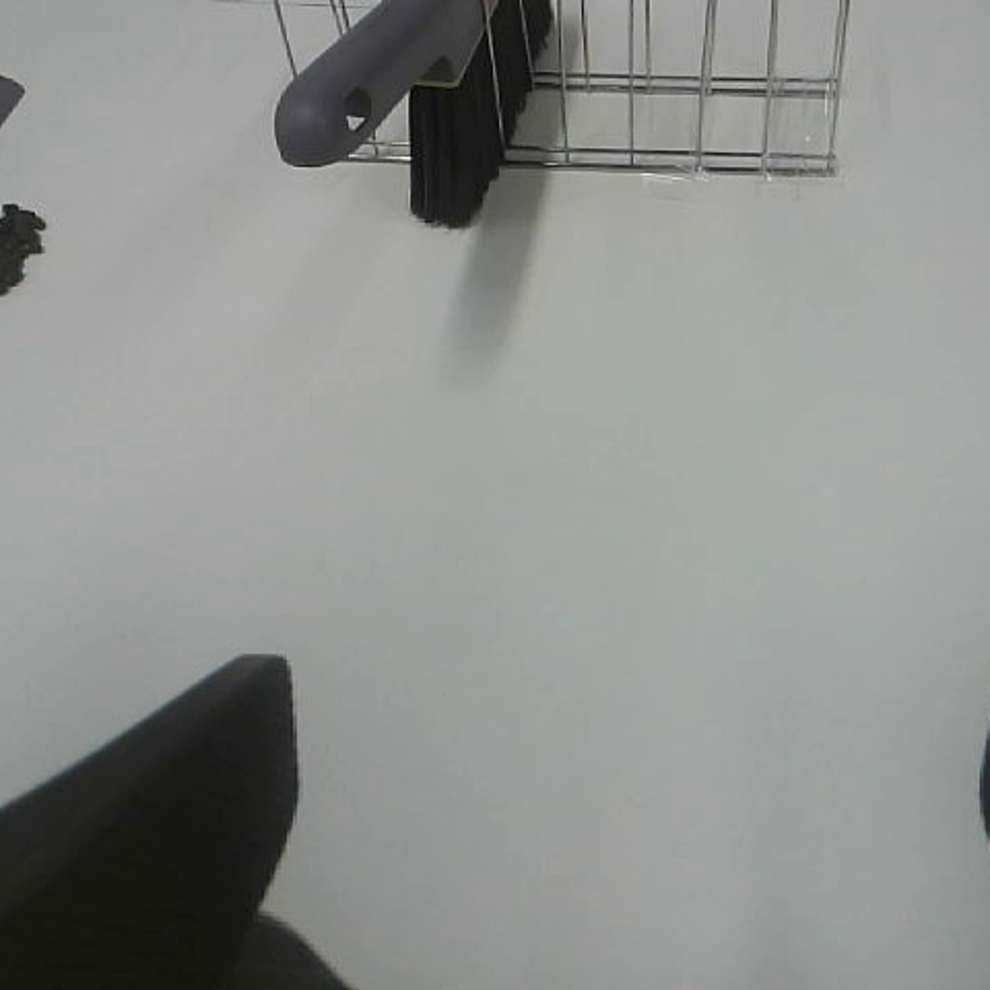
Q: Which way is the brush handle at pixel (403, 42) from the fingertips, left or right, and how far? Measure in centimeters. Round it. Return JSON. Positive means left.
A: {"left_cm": 9}
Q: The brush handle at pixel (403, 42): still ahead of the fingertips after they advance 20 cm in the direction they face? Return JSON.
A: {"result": true}
